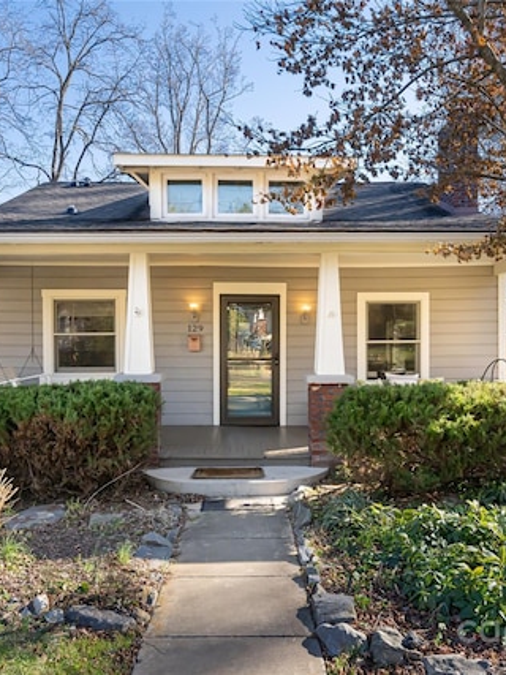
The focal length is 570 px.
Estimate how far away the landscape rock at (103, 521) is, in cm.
494.9
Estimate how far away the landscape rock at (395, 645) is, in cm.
284.2
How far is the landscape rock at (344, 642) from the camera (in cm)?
297.1
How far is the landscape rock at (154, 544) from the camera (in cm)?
434.2
